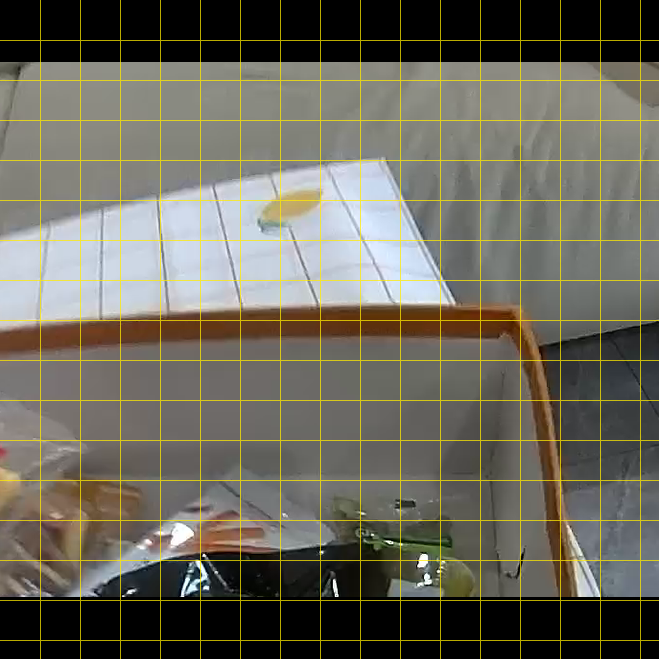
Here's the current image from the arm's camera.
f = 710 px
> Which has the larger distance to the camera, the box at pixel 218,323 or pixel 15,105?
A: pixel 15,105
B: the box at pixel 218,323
A
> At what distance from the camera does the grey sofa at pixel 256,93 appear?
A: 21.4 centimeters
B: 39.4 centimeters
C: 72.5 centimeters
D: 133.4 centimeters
C
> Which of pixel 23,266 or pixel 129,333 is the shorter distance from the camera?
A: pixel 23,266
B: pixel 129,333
B
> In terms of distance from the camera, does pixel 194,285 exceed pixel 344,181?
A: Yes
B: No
B
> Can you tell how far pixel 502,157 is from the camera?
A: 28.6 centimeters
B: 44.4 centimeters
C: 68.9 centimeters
C
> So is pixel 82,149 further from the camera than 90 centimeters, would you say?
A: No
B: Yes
A
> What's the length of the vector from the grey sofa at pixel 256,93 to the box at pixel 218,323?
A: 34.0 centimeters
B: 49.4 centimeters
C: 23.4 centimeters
B
